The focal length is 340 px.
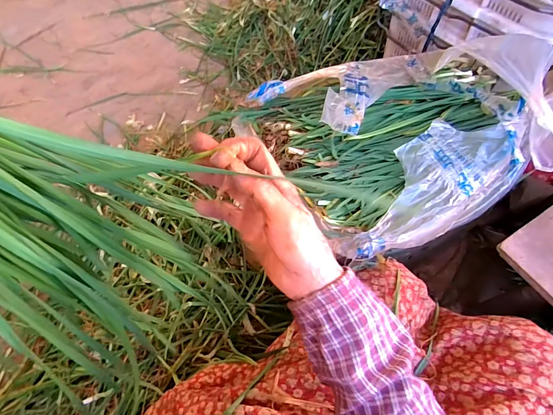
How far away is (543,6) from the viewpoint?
66.6 centimetres

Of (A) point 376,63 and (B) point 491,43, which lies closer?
(B) point 491,43

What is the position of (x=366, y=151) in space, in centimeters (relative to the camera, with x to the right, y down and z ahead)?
(14.0, -8.6, 51.8)

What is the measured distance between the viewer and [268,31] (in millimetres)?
1331

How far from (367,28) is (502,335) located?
1083 millimetres

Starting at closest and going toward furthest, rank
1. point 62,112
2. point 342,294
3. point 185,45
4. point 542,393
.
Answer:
point 342,294 < point 542,393 < point 62,112 < point 185,45

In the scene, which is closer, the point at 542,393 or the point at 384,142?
the point at 542,393

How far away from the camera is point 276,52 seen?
1.294 meters

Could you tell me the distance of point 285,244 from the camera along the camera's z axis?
23.5cm

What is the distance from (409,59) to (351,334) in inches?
23.67

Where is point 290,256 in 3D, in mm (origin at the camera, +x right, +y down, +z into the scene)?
(10, 35, 237)

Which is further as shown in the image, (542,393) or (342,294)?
(542,393)

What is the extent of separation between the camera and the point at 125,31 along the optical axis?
4.923 feet

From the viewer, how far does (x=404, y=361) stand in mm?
249

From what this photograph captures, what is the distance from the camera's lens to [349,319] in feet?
0.802

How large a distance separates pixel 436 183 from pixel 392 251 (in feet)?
0.569

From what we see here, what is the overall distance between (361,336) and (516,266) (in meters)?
0.373

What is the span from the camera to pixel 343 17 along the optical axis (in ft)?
4.000

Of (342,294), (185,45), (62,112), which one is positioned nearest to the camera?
(342,294)

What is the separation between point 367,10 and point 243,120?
0.827 m

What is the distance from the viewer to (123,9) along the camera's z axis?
1620 millimetres

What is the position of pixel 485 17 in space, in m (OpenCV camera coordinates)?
(0.484, -0.437, 0.768)

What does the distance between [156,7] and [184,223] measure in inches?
52.18
